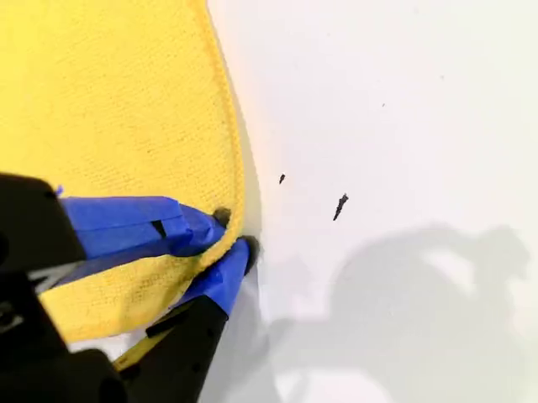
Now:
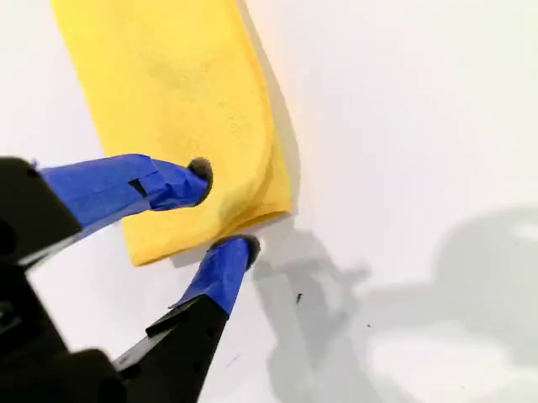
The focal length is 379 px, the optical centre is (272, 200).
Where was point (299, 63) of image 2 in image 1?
out of view
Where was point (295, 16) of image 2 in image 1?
out of view
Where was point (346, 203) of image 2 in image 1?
out of view
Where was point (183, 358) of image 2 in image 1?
on the gripper
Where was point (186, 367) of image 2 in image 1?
on the gripper
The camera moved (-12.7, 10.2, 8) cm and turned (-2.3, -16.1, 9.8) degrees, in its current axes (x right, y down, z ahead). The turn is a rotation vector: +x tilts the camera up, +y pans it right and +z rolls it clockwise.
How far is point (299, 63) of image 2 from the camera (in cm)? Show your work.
Match in image 1: out of view, so can't triangulate
Estimated depth ≈ 18.4 cm
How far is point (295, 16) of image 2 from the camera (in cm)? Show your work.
Match in image 1: out of view, so can't triangulate
Estimated depth ≈ 18.4 cm
